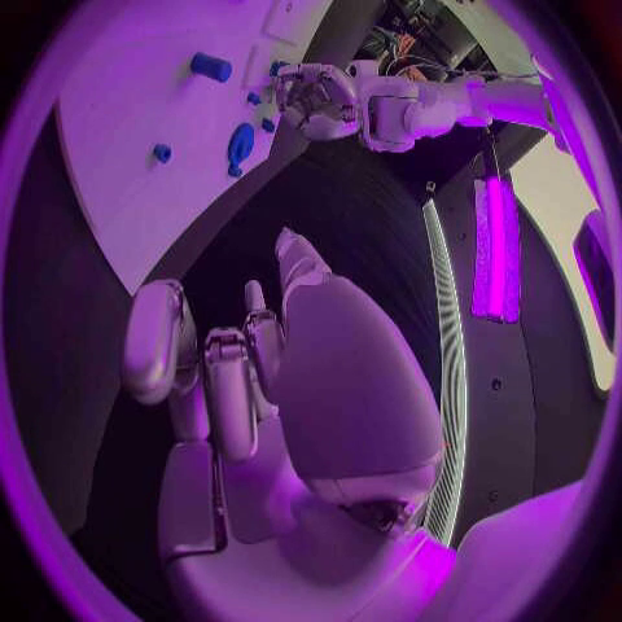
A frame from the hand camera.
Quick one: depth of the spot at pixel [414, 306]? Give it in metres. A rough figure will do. 1.28 metres
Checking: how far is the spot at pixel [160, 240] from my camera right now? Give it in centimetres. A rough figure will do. 18 centimetres
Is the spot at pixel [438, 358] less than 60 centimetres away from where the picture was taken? No
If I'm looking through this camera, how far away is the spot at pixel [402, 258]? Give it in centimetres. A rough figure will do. 140 centimetres
